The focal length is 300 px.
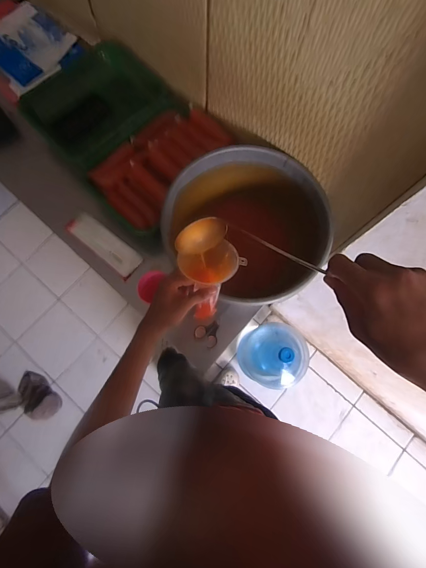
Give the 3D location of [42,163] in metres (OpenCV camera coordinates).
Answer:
(-0.591, -0.416, 1.025)

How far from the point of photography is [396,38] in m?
0.393

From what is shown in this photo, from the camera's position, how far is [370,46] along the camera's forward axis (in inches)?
16.59

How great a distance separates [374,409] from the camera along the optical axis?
58.13 inches

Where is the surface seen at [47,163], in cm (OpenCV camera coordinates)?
(-57.8, -42.1, 103.1)

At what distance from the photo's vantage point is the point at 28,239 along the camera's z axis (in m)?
1.660

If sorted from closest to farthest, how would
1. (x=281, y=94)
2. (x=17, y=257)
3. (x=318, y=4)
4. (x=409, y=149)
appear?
(x=318, y=4) → (x=409, y=149) → (x=281, y=94) → (x=17, y=257)

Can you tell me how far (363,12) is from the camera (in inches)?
15.66

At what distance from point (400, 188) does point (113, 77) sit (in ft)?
3.035

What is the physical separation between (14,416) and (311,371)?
144.5cm

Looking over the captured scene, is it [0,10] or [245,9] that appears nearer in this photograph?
[245,9]

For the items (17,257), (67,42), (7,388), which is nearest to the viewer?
(67,42)

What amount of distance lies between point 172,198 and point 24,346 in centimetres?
130.3

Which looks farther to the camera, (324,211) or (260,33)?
(324,211)

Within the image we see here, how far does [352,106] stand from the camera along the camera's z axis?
0.503m

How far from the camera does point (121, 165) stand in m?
0.786

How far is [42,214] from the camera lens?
41.83 inches

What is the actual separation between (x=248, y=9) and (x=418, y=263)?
0.545 m

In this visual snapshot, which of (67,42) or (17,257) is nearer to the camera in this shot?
(67,42)

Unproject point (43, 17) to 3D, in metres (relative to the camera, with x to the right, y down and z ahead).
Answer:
(-0.540, -0.846, 0.941)

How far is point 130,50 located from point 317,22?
80.5 centimetres

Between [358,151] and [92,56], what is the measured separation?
91.3 centimetres

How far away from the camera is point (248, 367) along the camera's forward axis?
139.0cm
